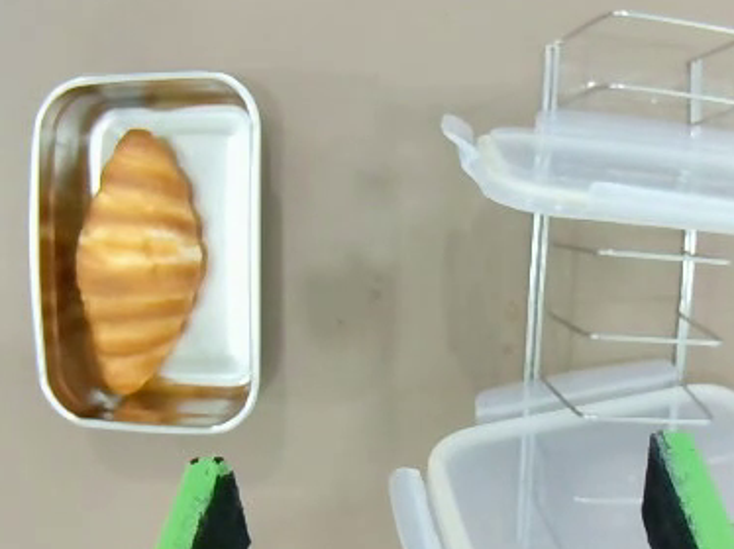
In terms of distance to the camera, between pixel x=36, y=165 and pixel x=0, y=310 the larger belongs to pixel x=0, y=310.
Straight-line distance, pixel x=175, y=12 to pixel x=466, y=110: 18 centimeters.
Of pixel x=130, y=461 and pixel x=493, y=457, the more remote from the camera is pixel x=130, y=461.
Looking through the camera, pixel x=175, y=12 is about 40 centimeters away.
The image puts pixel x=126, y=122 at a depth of 41 centimeters.
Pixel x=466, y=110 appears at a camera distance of 39 centimeters.
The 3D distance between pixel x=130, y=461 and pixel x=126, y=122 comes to 21 centimeters.
